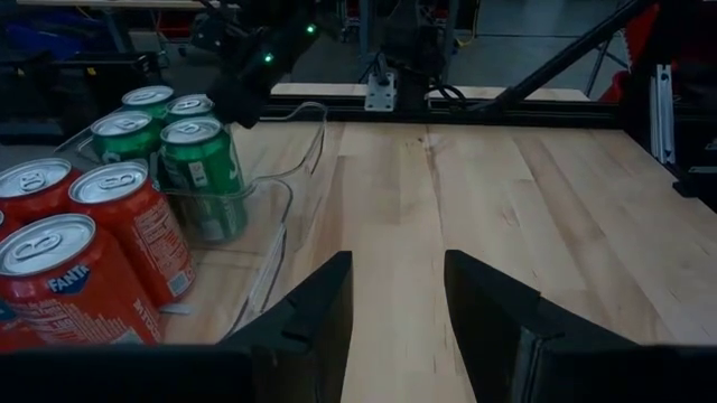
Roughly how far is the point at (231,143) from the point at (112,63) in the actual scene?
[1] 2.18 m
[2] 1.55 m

[1] 2.18 m

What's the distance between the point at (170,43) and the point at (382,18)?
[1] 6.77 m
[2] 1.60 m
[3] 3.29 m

[3] 3.29 m

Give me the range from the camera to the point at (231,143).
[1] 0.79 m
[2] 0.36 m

[2] 0.36 m

